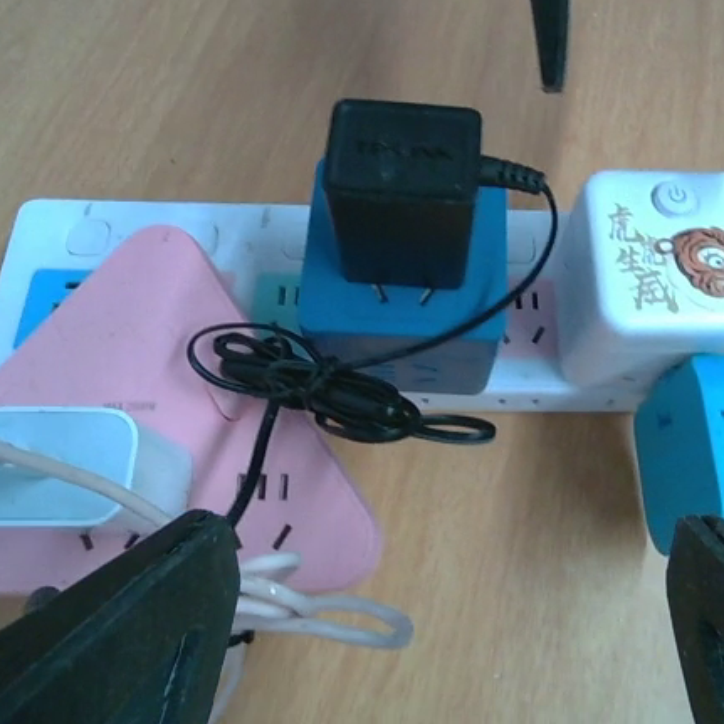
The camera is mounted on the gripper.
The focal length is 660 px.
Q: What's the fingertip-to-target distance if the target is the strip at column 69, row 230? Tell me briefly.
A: Around 9.0 inches to the strip at column 69, row 230.
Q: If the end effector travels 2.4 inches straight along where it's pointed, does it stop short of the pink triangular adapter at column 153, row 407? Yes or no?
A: yes
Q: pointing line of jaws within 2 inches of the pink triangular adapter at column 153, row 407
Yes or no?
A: no
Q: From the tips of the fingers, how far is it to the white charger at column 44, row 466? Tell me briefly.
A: Close to 3.9 inches.
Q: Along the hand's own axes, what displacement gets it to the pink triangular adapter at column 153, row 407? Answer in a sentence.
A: You'd move 3.6 inches to the left, 1.6 inches down and 3.7 inches forward.
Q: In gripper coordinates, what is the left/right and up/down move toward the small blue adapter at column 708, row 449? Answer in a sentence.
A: Aligning the claw with the small blue adapter at column 708, row 449 in the gripper frame takes 2.7 inches to the right and 1.6 inches down.
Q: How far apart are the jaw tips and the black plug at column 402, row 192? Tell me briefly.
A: My estimate: 3.1 inches.
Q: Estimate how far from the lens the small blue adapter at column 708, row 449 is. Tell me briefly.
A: Close to 7.1 inches.
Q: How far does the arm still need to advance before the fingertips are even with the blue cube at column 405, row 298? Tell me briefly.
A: Around 3.9 inches to go.
